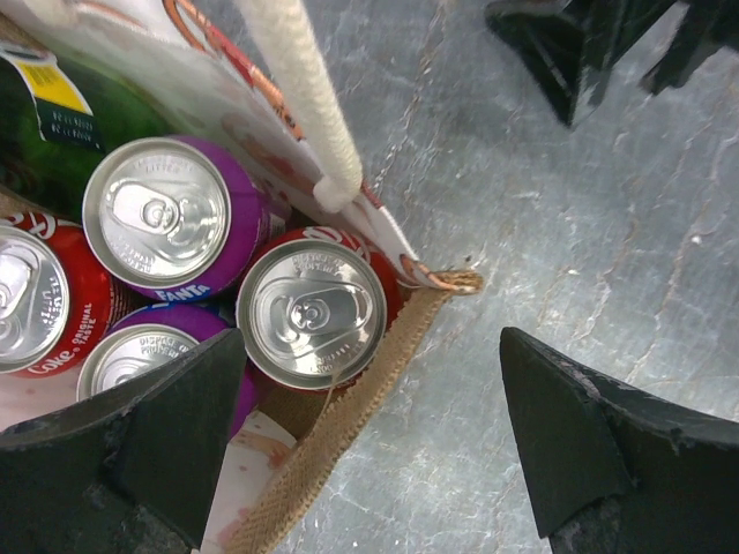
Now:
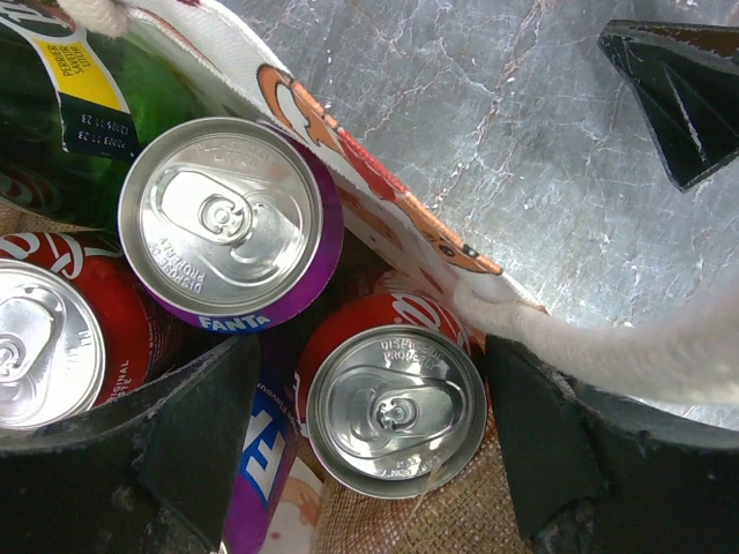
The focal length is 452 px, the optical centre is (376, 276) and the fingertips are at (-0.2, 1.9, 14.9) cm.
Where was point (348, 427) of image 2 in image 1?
[272, 331]
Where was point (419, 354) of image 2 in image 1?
[324, 264]
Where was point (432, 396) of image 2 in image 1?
[339, 297]
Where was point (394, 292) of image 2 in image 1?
[307, 228]
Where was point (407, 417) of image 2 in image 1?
[319, 317]
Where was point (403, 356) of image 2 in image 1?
[311, 266]
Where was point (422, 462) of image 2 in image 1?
[337, 358]
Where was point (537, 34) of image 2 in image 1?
[444, 30]
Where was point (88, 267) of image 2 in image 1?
[59, 232]
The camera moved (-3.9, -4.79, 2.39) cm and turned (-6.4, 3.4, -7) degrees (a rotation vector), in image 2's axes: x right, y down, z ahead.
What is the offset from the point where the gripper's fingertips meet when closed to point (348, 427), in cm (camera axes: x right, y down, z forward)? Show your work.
Match in image 1: (272, 331)
Lens distortion: small
Corrected for the turn = (272, 331) rotated by (6.4, -3.4, 7) degrees = (241, 266)
Parallax in y = 266 - 427 = -161 px
Pixels from centre = 266 - 276 = -10 px
Depth = (focal length * move down - pixels from centre * move ahead) / parallax = (452 * (-4.79) - (-10) * 2.39) / (-161) = (-2165.08 - (-23.9)) / (-161) = -2141.18 / (-161) = 13.3 cm
Right of the camera = (x - centre x) * depth / focal length = (348 - 376) * 13.3 / 452 = -0.8 cm
Down from the camera = (y - centre y) * depth / focal length = (427 - 276) * 13.3 / 452 = 4.4 cm
From the fingertips = (right, down, depth) - fingertips = (-0.8, 4.4, 13.3) - (-0.2, 1.9, 14.9) = (-0.6, 2.5, -1.6) cm
Is that point where the fingertips would close? maybe
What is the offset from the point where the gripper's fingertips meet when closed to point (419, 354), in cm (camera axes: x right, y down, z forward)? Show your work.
Match in image 1: (324, 264)
Lens distortion: small
Corrected for the turn = (324, 264) rotated by (6.4, -3.4, 7) degrees = (301, 205)
Parallax in y = 205 - 354 = -149 px
Pixels from centre = 205 - 276 = -71 px
Depth = (focal length * move down - pixels from centre * move ahead) / parallax = (452 * (-4.79) - (-71) * 2.39) / (-149) = (-2165.08 - (-169.69)) / (-149) = -1995.39 / (-149) = 13.4 cm
Right of the camera = (x - centre x) * depth / focal length = (419 - 376) * 13.4 / 452 = 1.3 cm
Down from the camera = (y - centre y) * depth / focal length = (354 - 276) * 13.4 / 452 = 2.3 cm
From the fingertips = (right, down, depth) - fingertips = (1.3, 2.3, 13.4) - (-0.2, 1.9, 14.9) = (1.5, 0.4, -1.5) cm
Is that point where the fingertips would close? yes
